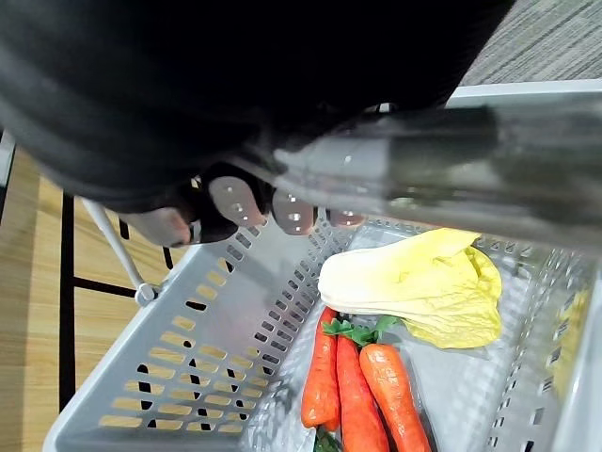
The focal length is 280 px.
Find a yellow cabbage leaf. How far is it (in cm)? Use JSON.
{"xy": [423, 287], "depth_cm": 25.4}
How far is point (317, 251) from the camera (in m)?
0.32
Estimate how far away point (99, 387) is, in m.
0.20
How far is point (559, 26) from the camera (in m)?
0.68
